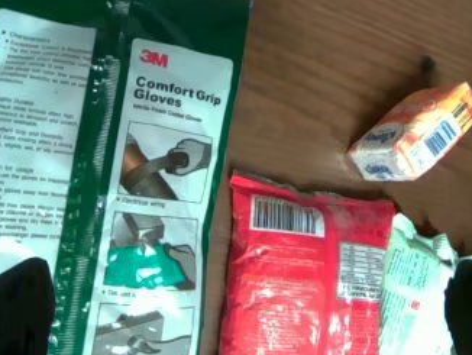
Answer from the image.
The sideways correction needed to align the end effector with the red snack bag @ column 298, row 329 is 2.9 cm to the right.
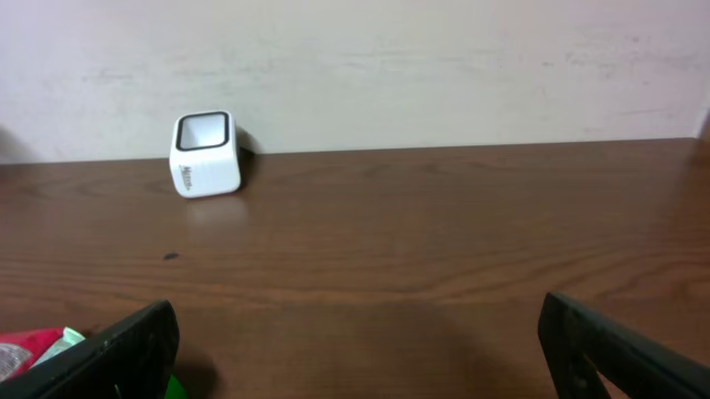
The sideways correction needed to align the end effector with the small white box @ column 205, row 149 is 19.6 cm to the left.
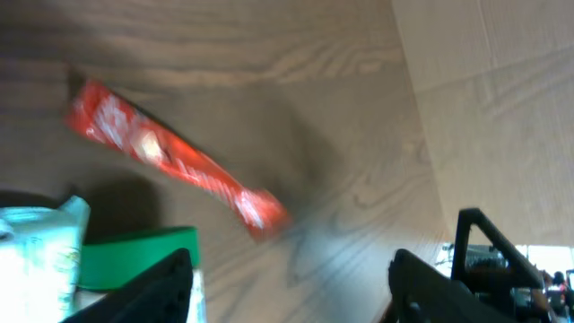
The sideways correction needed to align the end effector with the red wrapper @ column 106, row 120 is 12.7 cm to the left.
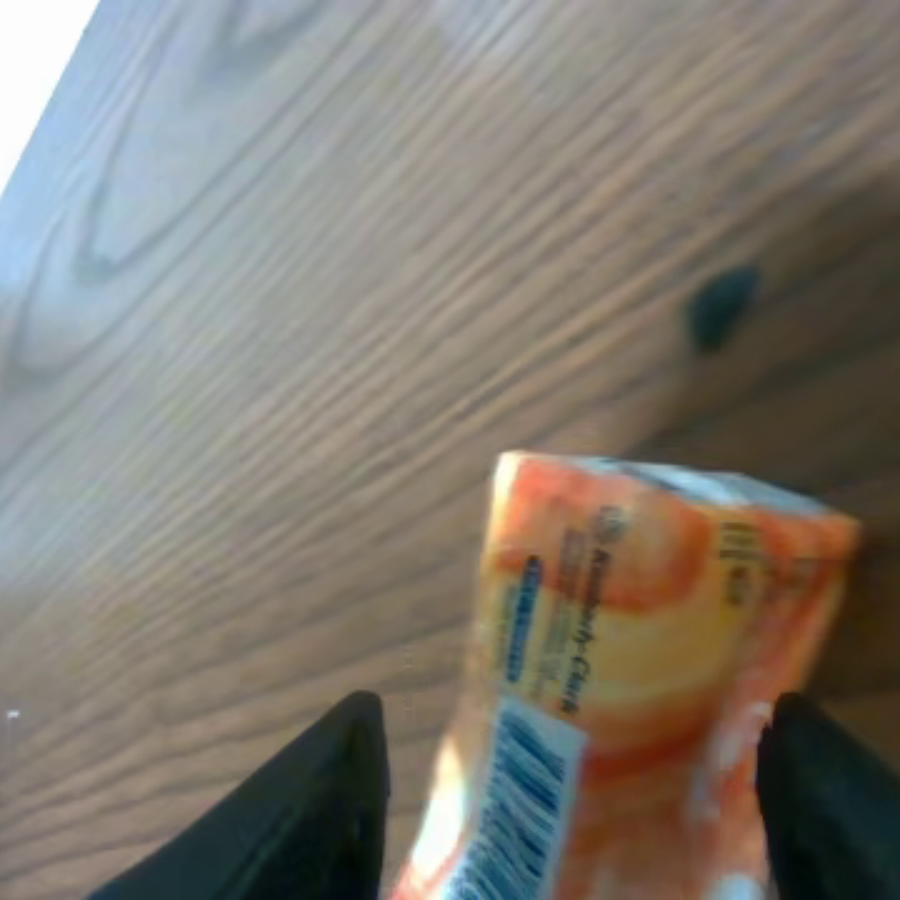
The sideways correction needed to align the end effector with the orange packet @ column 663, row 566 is 1.1 cm to the right.
